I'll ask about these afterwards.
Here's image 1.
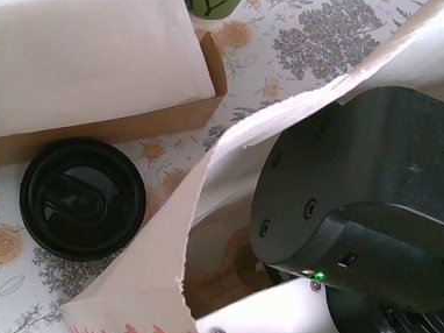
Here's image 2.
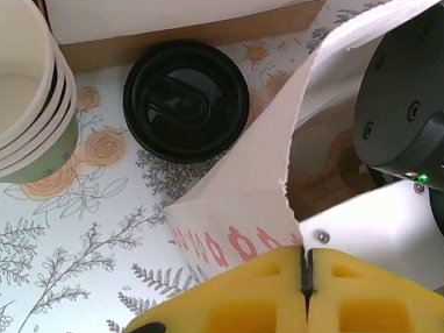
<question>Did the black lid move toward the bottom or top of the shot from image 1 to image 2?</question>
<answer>top</answer>
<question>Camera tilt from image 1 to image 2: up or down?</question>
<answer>down</answer>
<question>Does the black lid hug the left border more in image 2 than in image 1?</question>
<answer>no</answer>
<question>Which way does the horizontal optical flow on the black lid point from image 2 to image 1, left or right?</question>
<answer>left</answer>
